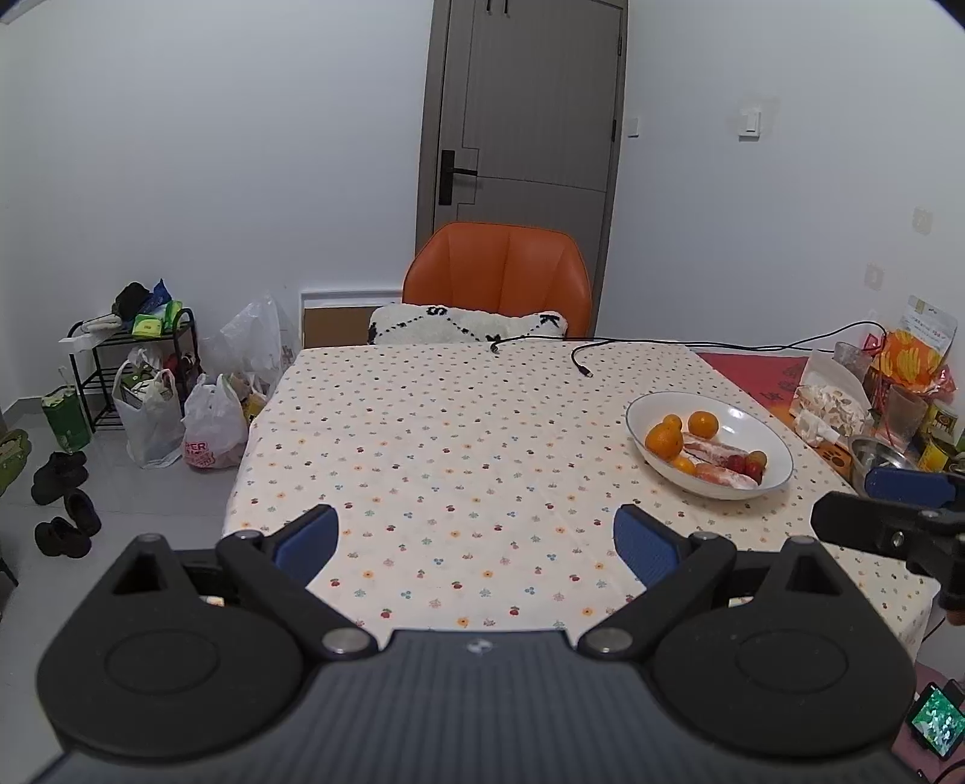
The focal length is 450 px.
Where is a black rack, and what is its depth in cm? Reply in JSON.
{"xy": [98, 383], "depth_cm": 160.8}
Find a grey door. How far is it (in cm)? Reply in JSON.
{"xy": [525, 115], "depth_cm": 162.3}
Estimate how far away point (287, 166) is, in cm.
152.0
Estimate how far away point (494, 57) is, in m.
1.468
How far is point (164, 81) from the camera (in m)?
1.155
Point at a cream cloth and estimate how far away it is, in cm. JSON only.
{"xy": [435, 435], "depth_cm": 49.1}
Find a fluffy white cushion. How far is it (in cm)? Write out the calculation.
Position in the image: (468, 323)
Opposite edges: (370, 324), (567, 324)
Apparent span = 567 − 370 = 197 px
Real span ≈ 47.8 cm
Depth = focal length × real span ÷ apparent span = 450 × 47.8 ÷ 197 = 109.2 cm
